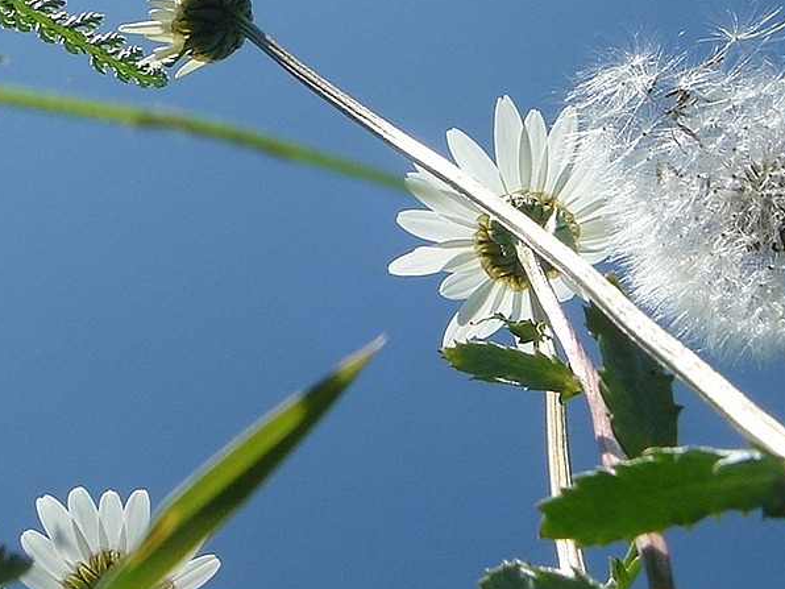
Relative to the camera, the daisy stem at pixel (561, 477) sits at a depth of 10.3 inches.
The straight-line distance between the serrated leaf at pixel (669, 492) and the daisy stem at pixel (561, 477) is 2.7 inches.
The camera is separated from the serrated leaf at pixel (669, 492) by 7.7 inches.
